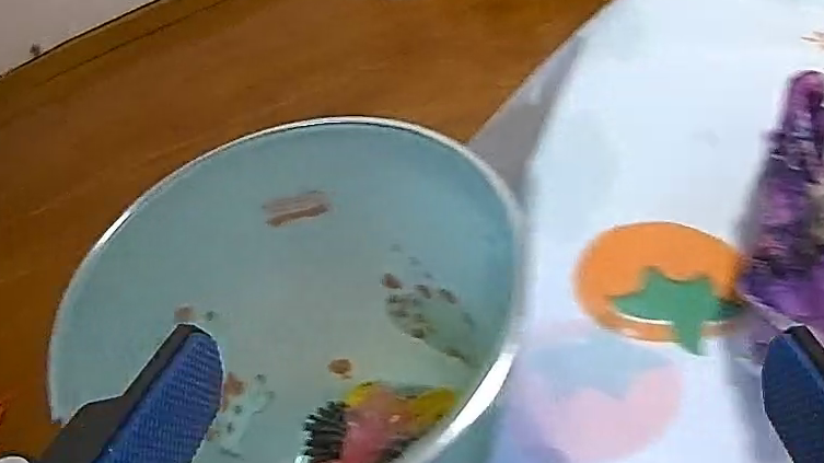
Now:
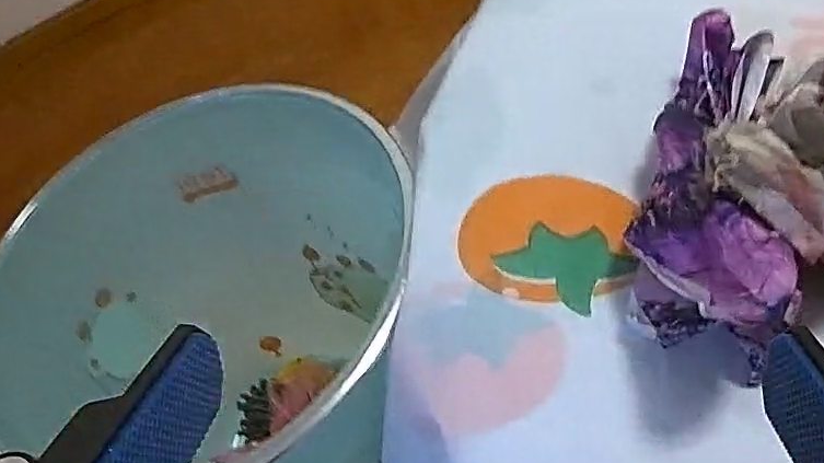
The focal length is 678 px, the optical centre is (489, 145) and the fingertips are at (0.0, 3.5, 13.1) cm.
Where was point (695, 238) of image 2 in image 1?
[806, 287]
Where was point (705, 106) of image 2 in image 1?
[801, 162]
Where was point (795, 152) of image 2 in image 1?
out of view
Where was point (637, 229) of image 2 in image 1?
[748, 276]
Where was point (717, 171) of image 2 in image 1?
out of view
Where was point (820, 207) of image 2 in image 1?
out of view
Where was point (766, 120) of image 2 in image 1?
out of view
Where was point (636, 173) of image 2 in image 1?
[738, 222]
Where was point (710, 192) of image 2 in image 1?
[817, 245]
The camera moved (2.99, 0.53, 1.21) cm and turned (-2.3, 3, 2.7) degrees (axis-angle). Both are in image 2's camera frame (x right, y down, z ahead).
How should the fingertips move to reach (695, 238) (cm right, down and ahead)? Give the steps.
Match in image 1: (806, 287)
Lens distortion: too large to triangulate
Estimated depth ≈ 17.7 cm
Right of the camera ≈ 5.6 cm
Down from the camera ≈ 2.5 cm
Offset = (right, down, depth) - fingertips = (5.6, 2.5, 17.7) - (0.0, 3.5, 13.1) = (5.6, -1.0, 4.6) cm
Between the fingers? no
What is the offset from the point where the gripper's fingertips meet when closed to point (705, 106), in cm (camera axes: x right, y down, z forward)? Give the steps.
Match in image 1: (801, 162)
Lens distortion: too large to triangulate
Estimated depth ≈ 22.7 cm
Right of the camera ≈ 7.5 cm
Down from the camera ≈ -1.3 cm
Offset = (right, down, depth) - fingertips = (7.5, -1.3, 22.7) - (0.0, 3.5, 13.1) = (7.5, -4.8, 9.6) cm
Between the fingers? no
